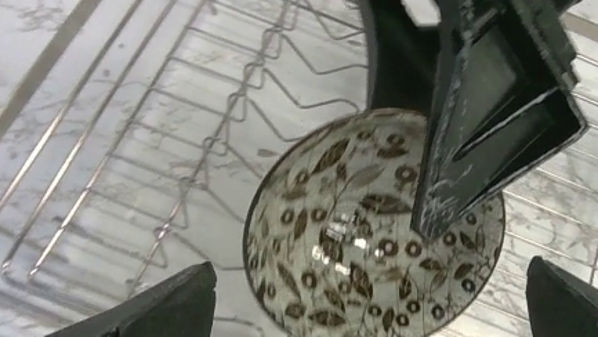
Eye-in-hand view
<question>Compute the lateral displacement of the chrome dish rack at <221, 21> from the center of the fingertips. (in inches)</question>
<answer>5.0 left</answer>
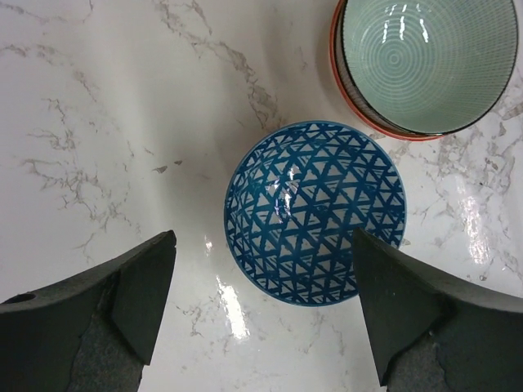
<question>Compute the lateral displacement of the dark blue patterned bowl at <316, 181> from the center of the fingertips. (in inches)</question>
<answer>1.6 right</answer>
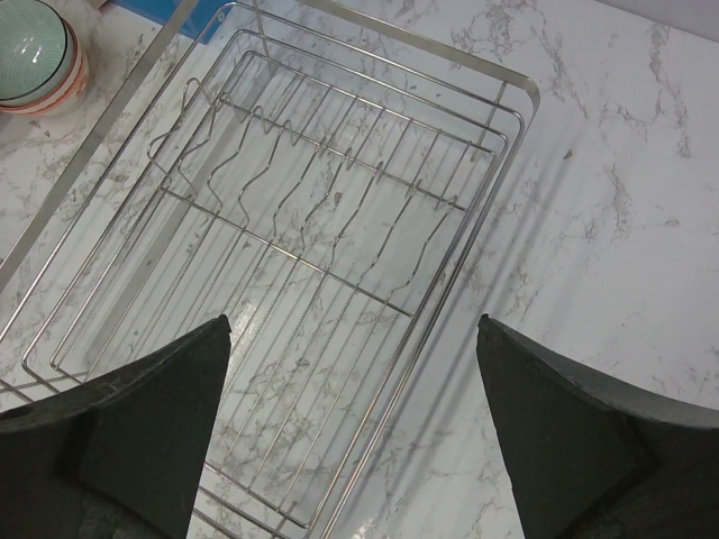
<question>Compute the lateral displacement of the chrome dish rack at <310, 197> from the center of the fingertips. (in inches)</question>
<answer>1.7 left</answer>
